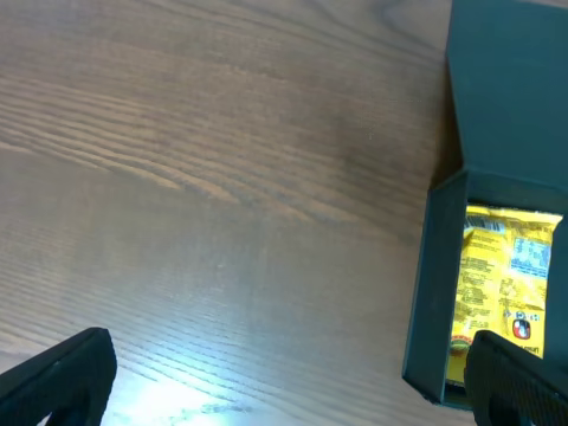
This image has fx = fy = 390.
Could you tell me how far to the left or right the yellow packet is from the fingers?
[a] 18.6 centimetres right
[b] 18.6 centimetres left
[a]
Tell me how far the end effector's fingertips are from the box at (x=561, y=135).
[a] 54.7 centimetres
[b] 36.5 centimetres
[b]
if the hand moves 10 centimetres straight ahead, does it still fall short of the yellow packet
[a] No
[b] Yes
[b]
